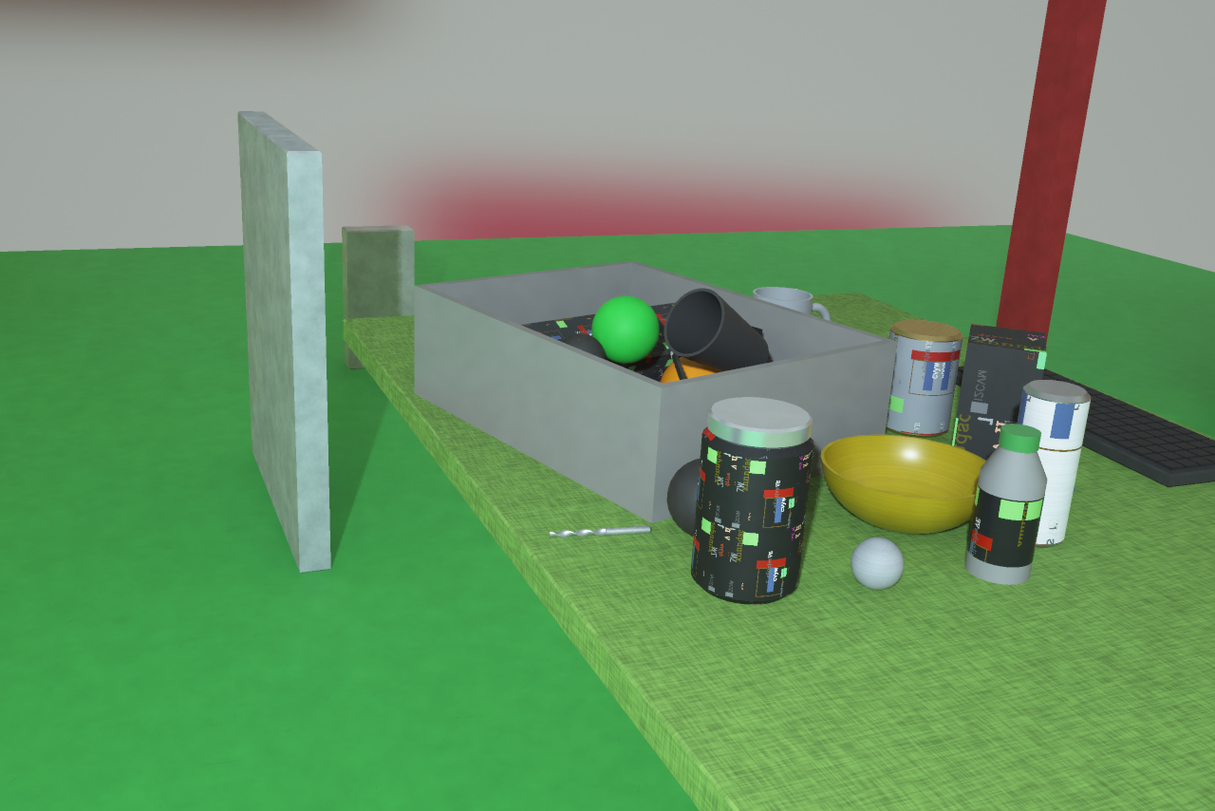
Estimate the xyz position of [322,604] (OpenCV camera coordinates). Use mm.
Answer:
(-541, 377, 2292)

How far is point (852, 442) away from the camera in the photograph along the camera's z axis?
1103 millimetres

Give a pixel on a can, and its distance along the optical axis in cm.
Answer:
(923, 378), 123.9 cm

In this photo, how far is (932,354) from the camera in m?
1.230

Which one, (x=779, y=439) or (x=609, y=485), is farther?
(x=609, y=485)

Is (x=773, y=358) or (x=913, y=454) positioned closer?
(x=913, y=454)

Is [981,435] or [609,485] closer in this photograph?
[609,485]

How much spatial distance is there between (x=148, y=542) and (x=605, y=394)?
5.783ft

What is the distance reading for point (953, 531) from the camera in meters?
1.039

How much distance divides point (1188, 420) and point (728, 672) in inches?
130.83

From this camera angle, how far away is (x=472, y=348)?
1.204 meters

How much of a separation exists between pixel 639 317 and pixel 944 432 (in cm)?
36.0

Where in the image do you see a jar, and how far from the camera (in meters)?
(752, 499), 0.859 meters

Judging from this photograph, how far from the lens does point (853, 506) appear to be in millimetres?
1013

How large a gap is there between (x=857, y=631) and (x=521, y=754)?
1126 mm

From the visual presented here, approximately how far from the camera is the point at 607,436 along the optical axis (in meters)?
1.051

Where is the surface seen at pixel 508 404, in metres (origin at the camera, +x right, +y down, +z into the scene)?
(-0.096, -0.001, 1.168)

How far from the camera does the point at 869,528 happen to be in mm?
1035

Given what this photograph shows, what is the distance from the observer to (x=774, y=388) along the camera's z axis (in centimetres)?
107.0
